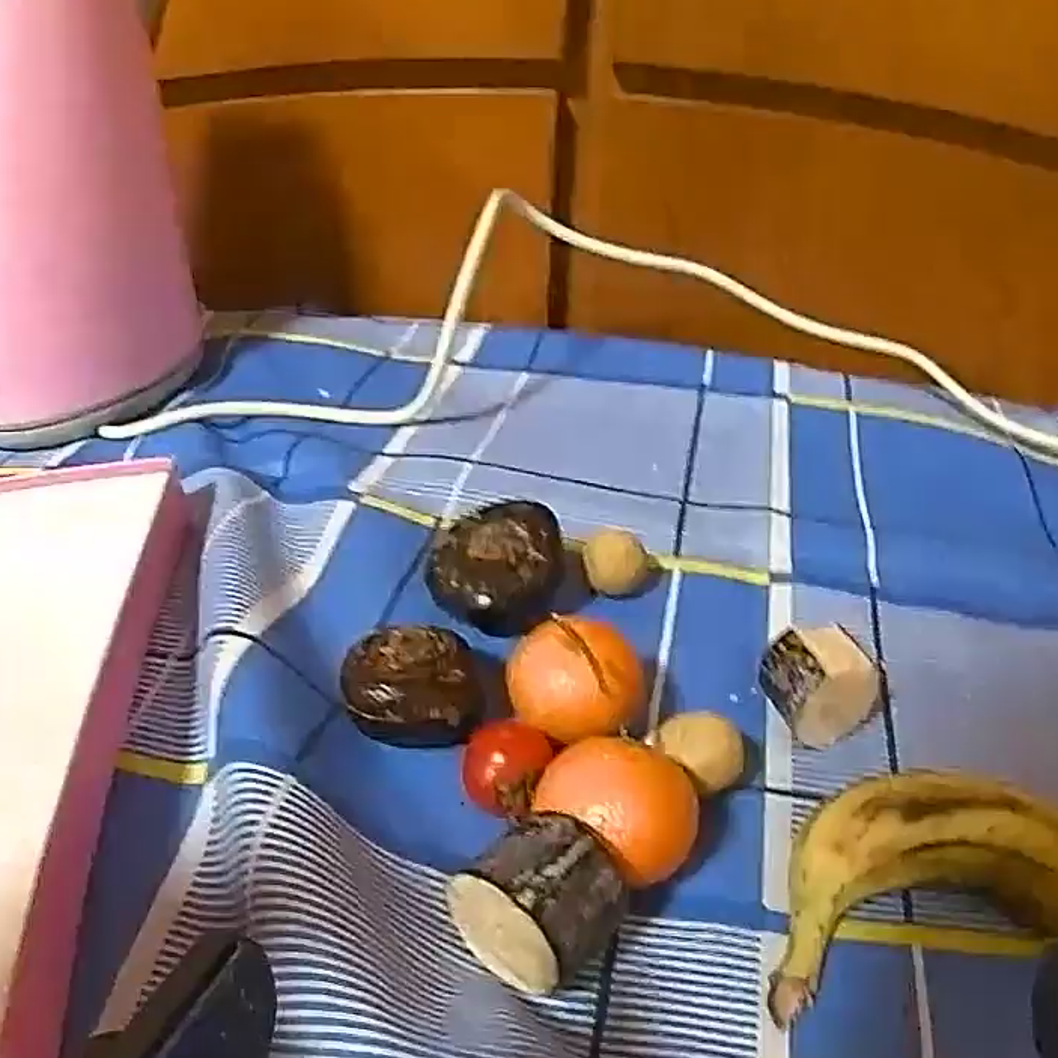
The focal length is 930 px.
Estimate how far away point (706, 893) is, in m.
0.236
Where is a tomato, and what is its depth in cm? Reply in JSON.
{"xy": [507, 754], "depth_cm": 23.8}
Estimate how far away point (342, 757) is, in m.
0.250
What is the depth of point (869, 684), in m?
0.278
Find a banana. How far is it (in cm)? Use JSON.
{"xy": [917, 829], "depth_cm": 23.3}
